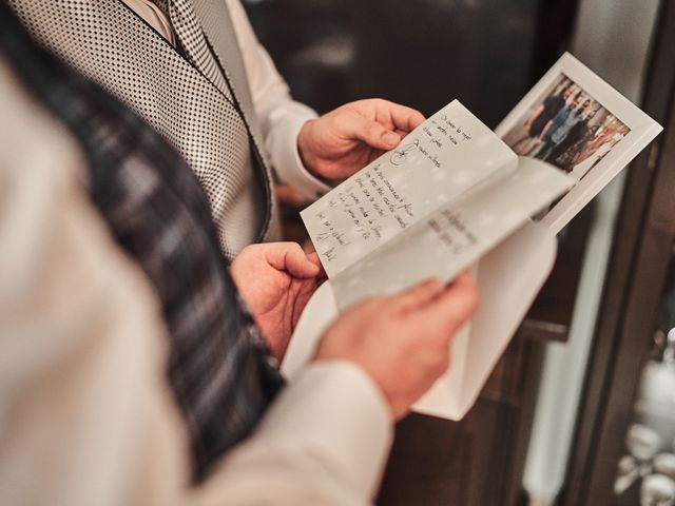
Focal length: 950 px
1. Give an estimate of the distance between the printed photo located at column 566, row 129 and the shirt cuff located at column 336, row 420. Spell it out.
thirty-two centimetres
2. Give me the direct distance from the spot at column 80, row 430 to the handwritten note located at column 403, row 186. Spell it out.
thirty-three centimetres
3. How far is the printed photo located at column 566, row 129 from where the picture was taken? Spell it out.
seventy-one centimetres
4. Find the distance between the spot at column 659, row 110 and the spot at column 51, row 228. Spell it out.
fifty-four centimetres
